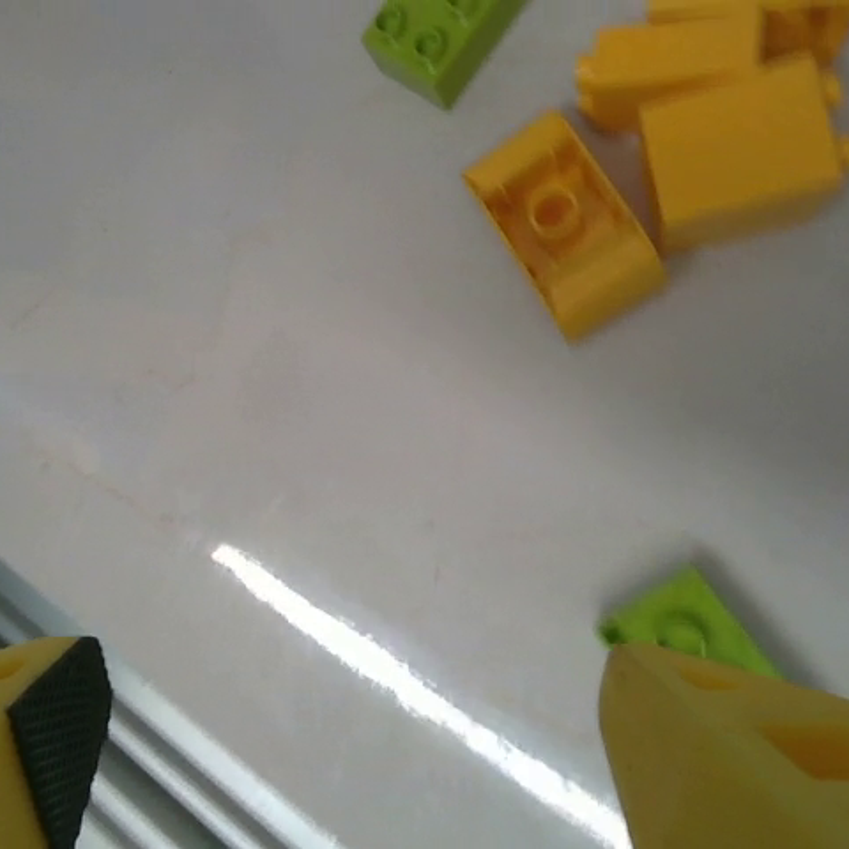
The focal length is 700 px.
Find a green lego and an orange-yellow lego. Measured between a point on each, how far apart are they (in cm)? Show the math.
Green lego: pixel (428, 45), depth ≈ 20.9 cm
Orange-yellow lego: pixel (559, 213), depth ≈ 19.3 cm
Offset across the image ≈ 6.6 cm
Depth offset = 20.9 − 19.3 = 1.6 cm
Straight-line distance = √(offset across the image² + depth offset²) = √(6.6² + 1.6²) = 6.8 cm
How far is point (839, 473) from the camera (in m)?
0.181
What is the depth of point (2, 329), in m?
0.296
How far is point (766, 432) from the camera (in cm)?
18.8
